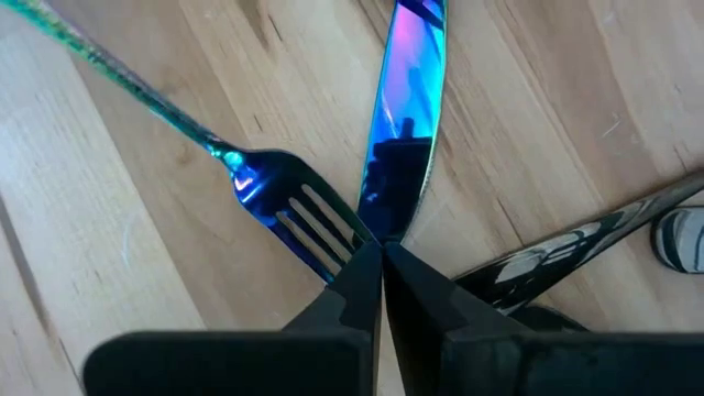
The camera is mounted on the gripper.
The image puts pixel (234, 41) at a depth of 12 centimeters.
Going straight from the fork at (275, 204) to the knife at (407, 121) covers 5 centimeters.
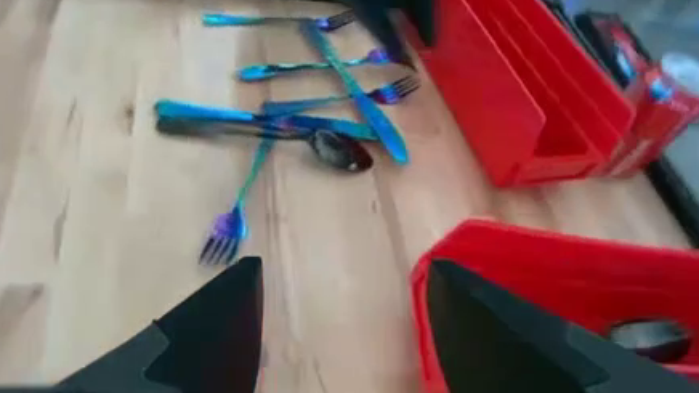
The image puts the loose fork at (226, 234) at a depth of 41 centimeters.
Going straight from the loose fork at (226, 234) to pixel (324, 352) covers 12 centimeters.
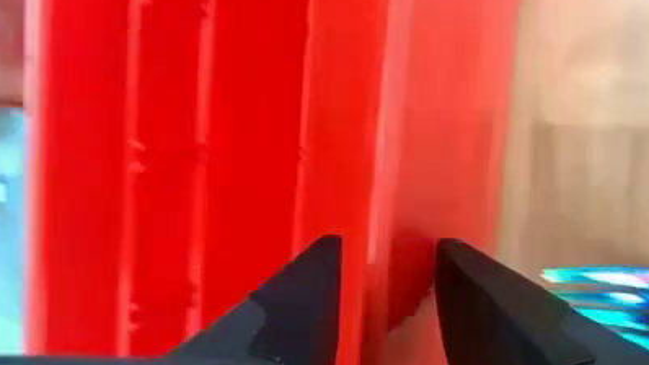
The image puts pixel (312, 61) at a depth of 18 centimeters.
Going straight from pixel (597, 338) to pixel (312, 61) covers 14 centimeters.
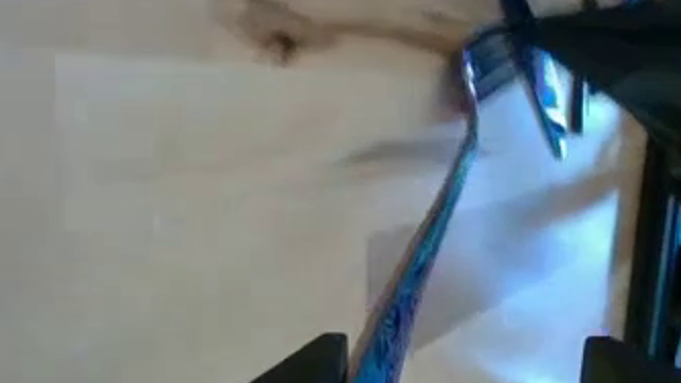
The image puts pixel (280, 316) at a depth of 16 centimeters.
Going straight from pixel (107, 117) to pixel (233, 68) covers 3 centimeters.
